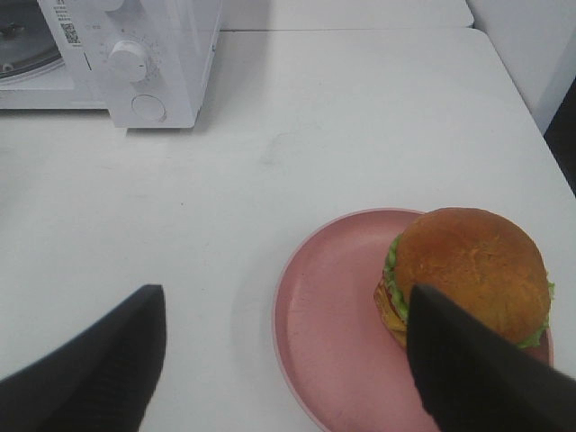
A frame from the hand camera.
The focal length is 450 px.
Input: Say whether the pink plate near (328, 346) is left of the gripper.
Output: No.
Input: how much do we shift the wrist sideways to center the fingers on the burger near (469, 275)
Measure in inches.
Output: About 4.6 inches to the right, I think.
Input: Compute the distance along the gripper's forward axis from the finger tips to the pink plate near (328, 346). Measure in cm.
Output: That'd be 18.9 centimetres.
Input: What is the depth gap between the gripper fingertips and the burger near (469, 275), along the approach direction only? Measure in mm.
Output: Around 145 millimetres to go.
